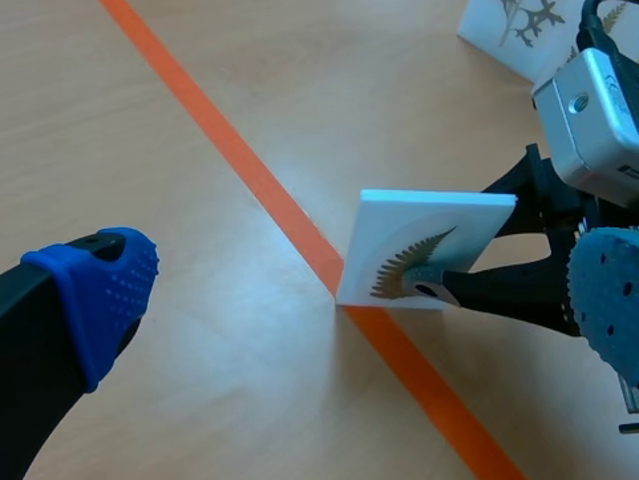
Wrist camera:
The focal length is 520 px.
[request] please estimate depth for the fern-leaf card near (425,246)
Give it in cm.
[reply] around 23.5 cm
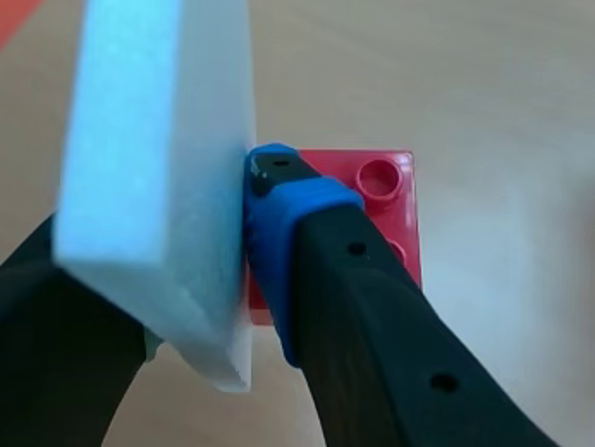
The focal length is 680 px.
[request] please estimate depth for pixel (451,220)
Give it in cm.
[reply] around 23.2 cm
